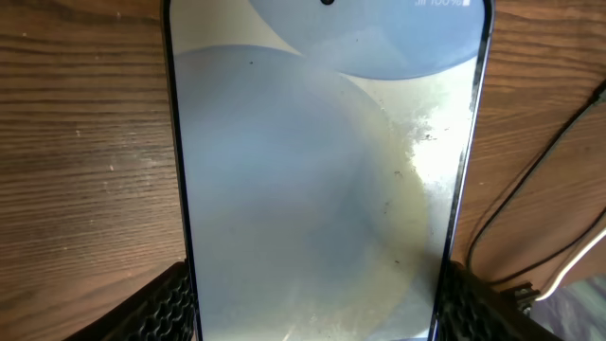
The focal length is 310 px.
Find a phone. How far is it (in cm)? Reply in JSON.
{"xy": [325, 86], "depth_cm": 7.5}
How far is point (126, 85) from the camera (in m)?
0.14
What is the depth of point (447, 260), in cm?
9.1
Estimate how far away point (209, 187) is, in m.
0.08
